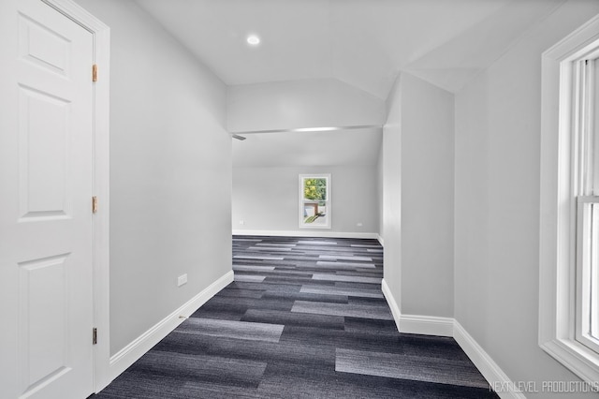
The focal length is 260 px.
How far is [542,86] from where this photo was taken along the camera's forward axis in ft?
3.89

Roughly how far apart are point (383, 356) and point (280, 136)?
4.69 metres

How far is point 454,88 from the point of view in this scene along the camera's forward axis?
1976 millimetres

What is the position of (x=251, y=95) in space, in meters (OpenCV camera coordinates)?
(-0.56, -1.22, 3.06)

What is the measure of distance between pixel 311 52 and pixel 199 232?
2011 mm

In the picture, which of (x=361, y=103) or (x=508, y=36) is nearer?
(x=508, y=36)

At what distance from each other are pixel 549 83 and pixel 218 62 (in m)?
2.53

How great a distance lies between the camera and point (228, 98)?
3.12 metres

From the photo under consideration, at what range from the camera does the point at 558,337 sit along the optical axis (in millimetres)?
1097

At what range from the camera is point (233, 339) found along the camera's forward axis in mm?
2031

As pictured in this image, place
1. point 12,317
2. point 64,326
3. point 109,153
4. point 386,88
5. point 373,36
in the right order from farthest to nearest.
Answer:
point 386,88 > point 373,36 > point 109,153 > point 64,326 > point 12,317

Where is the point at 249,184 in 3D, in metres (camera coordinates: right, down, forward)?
(-1.47, -0.45, 7.70)

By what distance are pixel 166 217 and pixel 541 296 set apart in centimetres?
235

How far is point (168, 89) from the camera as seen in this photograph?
2.11 meters

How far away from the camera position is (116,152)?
1.62 metres

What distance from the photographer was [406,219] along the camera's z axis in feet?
7.06

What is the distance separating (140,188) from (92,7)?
107 cm

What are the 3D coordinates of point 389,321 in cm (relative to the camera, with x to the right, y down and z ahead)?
(81, 109, 234)

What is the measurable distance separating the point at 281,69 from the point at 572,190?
2.49 meters

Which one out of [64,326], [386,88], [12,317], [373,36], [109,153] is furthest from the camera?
[386,88]

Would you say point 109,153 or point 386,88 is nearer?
point 109,153

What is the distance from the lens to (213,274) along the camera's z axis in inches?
115

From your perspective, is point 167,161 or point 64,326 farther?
point 167,161
